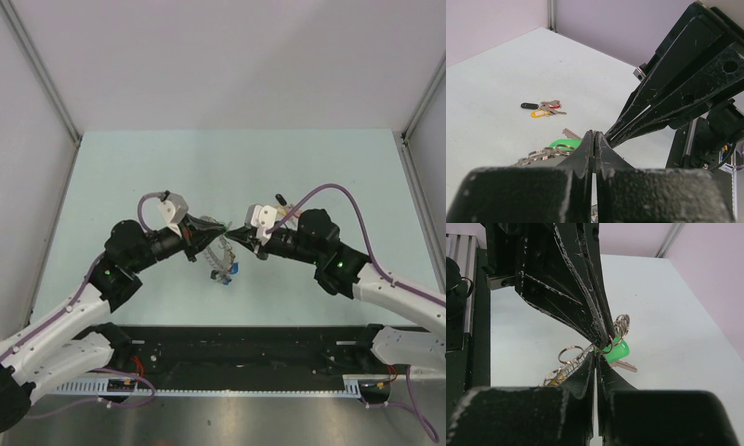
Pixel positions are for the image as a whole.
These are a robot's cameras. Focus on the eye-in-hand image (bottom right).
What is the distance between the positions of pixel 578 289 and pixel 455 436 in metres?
0.115

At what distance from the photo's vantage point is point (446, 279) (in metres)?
0.322

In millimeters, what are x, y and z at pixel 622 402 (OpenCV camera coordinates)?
(5, 12, 33)

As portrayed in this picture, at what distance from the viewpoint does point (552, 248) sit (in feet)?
0.414

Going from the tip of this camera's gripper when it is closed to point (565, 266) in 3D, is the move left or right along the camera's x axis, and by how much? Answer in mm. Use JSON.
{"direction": "left", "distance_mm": 21}

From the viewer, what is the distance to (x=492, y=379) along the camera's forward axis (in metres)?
0.356

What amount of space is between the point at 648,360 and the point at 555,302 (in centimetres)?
37.6

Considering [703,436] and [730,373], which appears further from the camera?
[730,373]

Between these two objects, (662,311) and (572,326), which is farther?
(662,311)

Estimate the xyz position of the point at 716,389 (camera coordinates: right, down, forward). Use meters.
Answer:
(0.313, 0.143, 0.473)

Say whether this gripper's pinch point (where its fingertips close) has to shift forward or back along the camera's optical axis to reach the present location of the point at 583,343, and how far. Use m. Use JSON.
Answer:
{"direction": "forward", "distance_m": 0.301}

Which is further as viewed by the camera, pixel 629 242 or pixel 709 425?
pixel 629 242

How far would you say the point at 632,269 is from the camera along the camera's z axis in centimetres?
67.9

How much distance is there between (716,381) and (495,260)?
0.564 metres

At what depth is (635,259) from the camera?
721 millimetres

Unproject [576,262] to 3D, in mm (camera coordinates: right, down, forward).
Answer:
(-14, -50, 122)

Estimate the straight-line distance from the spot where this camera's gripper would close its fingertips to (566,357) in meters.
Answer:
0.281

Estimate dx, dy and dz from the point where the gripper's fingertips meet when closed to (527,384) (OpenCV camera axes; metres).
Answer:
(-0.140, 0.081, 0.218)

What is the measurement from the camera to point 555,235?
112 mm

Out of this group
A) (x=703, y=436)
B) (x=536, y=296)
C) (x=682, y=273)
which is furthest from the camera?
(x=682, y=273)

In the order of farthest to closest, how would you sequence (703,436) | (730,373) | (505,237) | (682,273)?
(682,273)
(730,373)
(505,237)
(703,436)

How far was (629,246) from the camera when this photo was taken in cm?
74.3

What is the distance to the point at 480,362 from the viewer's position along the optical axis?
372mm

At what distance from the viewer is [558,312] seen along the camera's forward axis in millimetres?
151

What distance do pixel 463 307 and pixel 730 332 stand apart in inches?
29.94

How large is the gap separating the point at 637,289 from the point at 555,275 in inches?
20.69

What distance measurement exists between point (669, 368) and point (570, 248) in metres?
0.436
